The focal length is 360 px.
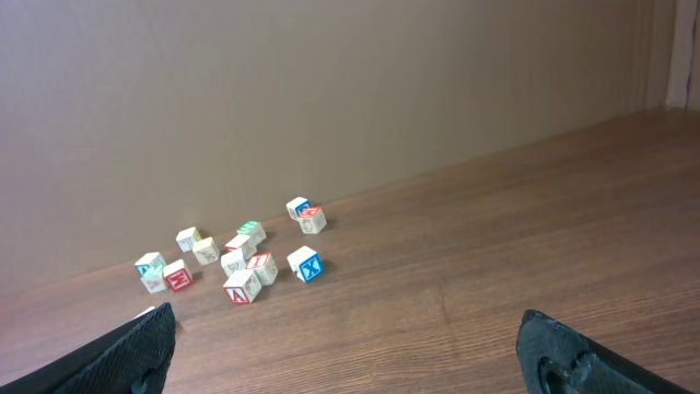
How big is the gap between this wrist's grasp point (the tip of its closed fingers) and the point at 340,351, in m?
0.26

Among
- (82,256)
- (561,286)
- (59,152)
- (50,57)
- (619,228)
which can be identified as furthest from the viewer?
(82,256)

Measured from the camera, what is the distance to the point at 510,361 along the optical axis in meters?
0.27

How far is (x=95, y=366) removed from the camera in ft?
0.22

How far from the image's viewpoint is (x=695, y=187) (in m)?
0.39

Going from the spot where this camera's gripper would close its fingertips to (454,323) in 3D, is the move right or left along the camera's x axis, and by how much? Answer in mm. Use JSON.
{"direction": "right", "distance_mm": 98}

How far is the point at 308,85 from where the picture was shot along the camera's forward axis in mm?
564

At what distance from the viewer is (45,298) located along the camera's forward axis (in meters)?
0.62

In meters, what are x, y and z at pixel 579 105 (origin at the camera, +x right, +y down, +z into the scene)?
(0.396, -0.154, 0.600)

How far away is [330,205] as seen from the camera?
2.046 feet

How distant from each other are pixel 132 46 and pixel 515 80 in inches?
23.64

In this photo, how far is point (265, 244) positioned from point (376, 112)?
0.28 m

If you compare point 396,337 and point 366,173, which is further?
point 366,173

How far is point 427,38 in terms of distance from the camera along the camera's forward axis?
0.54 meters

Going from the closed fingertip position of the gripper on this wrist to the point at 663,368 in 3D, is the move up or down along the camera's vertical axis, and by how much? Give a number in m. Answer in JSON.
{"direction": "down", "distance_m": 0.081}

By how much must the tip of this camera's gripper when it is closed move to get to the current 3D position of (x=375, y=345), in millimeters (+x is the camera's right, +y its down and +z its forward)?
(27, 102, 230)

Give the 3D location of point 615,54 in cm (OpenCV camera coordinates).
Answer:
(43.3, -22.9, 56.6)

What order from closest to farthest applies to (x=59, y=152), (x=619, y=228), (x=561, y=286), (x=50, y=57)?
(x=561, y=286) → (x=619, y=228) → (x=50, y=57) → (x=59, y=152)

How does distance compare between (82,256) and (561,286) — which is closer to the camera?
(561,286)

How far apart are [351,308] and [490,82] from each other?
0.43 meters

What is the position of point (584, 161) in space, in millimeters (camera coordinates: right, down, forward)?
(342, -50, 506)

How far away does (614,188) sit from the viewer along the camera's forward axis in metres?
0.43

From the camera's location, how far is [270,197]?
0.64m

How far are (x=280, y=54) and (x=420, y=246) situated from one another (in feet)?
1.16

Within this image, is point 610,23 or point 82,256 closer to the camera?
point 610,23

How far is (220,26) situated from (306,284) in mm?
393

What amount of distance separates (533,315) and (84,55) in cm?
66.8
